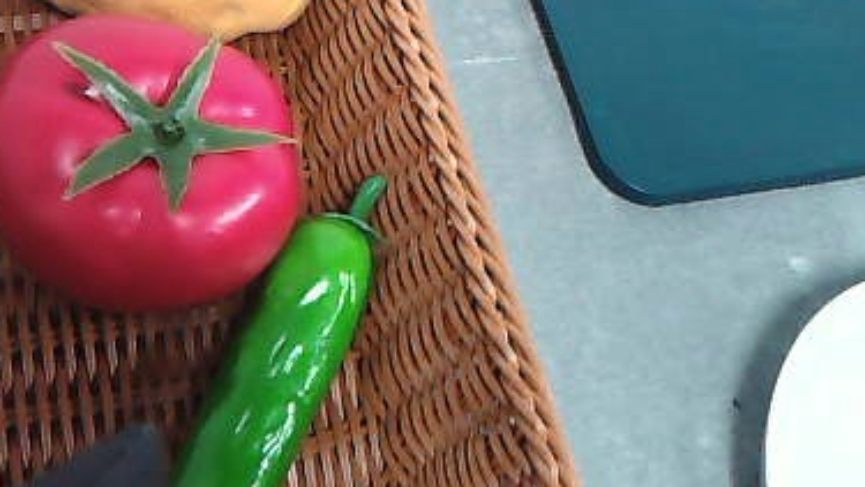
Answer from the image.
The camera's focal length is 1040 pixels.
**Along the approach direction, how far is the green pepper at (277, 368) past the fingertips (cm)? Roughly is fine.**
15 centimetres

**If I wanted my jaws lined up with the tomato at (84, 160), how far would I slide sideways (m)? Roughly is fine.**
Left: 0.12 metres

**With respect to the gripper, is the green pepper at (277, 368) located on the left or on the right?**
Left

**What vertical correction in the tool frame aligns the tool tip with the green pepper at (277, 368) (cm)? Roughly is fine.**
Down: 8 centimetres

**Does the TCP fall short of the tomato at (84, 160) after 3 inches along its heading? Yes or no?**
Yes

